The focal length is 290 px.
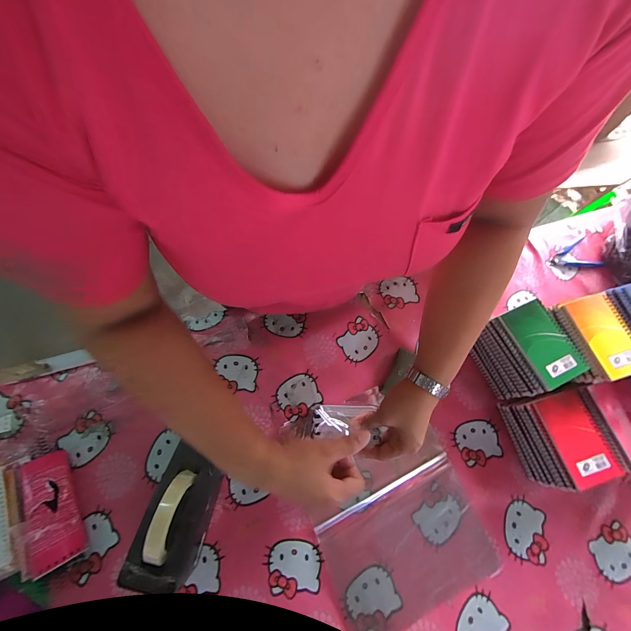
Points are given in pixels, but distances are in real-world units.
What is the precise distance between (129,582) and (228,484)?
0.16m

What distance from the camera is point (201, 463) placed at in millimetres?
432

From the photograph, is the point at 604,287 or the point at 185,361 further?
the point at 604,287

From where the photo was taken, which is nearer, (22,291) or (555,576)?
(555,576)

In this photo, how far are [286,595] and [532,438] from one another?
1.517ft

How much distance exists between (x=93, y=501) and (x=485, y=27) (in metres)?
0.69

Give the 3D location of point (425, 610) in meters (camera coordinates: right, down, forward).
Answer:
(0.166, 0.443, 0.434)

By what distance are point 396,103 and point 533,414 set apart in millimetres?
524

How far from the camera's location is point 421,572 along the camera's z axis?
0.45 m

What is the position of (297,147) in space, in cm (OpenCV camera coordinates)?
(-1.1, -10.2, 17.5)

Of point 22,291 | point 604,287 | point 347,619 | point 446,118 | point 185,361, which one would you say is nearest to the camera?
point 446,118

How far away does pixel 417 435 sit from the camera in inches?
14.06

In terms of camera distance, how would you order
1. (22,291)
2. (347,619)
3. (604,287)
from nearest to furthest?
(347,619), (604,287), (22,291)

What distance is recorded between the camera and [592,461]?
1.462 feet

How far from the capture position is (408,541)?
465mm

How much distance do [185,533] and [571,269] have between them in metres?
0.89

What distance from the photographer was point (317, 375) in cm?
55.1

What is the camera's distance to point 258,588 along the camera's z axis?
1.423ft

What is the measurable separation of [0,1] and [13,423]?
63.2 cm

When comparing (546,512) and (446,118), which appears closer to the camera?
(446,118)

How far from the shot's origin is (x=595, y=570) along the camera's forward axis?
1.507ft

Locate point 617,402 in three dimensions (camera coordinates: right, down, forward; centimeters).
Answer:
(56.3, 16.2, 53.7)

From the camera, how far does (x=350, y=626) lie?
1.390ft
